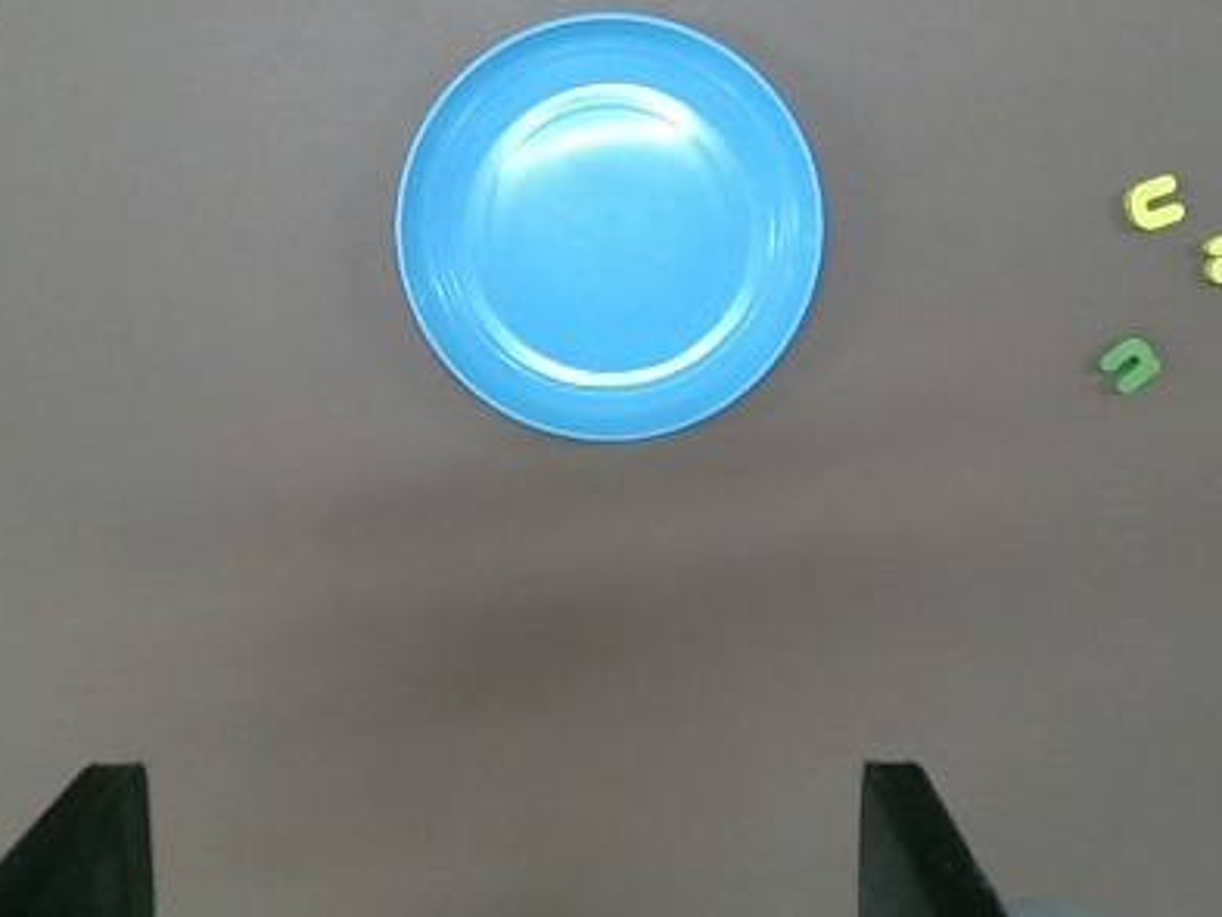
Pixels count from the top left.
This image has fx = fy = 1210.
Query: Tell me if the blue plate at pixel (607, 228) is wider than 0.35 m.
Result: no
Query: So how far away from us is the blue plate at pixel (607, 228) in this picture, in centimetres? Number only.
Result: 57.6
